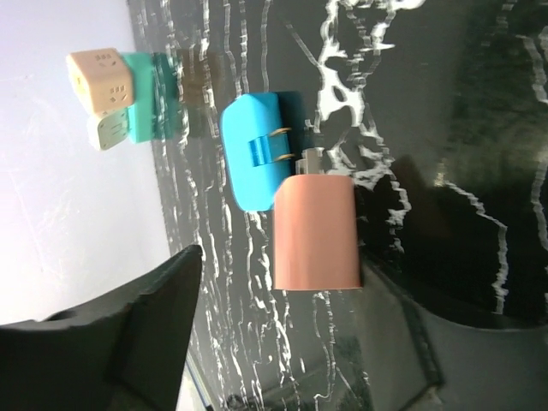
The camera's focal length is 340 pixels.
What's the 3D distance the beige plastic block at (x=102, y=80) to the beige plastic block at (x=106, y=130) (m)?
0.100 meters.

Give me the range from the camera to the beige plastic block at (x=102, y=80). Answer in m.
0.396 meters.

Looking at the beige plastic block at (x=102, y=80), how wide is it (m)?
0.073 meters.

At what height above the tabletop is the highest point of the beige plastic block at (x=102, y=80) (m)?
0.091 meters.

